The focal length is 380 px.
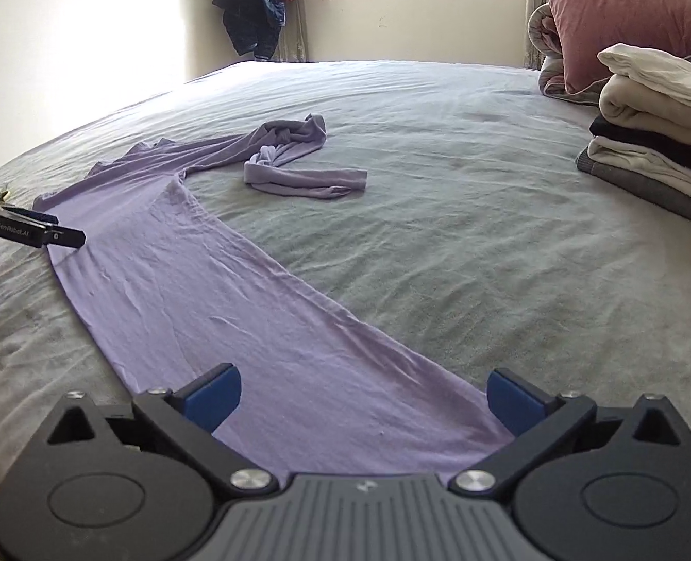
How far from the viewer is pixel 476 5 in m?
1.859

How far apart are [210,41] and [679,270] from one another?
9.157ft

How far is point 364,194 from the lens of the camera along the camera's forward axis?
1.129 feet

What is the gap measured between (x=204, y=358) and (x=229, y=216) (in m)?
0.171

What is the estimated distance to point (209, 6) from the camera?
2024 millimetres

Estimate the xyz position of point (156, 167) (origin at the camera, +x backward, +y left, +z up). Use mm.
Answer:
(-468, 261, 154)

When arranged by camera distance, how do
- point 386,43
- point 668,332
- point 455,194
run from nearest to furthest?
point 668,332 → point 455,194 → point 386,43

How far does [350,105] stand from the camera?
26.88 inches

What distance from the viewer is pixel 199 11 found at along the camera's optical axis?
1973 millimetres

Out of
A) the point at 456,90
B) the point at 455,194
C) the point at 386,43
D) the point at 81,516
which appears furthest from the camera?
the point at 386,43

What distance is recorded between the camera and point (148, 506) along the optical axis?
0.045 meters

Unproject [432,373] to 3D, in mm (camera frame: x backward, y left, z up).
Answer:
(-172, -40, -44)

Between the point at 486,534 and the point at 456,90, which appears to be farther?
the point at 456,90

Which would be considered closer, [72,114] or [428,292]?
[428,292]

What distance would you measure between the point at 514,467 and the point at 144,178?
52.4cm

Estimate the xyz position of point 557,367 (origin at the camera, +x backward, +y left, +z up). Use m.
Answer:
(-0.168, -0.105, -0.044)

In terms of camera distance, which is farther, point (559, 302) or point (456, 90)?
point (456, 90)

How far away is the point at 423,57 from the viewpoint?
86.57 inches

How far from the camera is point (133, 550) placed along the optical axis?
0.036m

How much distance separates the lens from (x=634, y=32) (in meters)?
0.438

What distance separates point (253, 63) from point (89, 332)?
189.9cm

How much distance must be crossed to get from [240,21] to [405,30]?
109.4 centimetres

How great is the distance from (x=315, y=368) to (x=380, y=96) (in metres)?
0.712
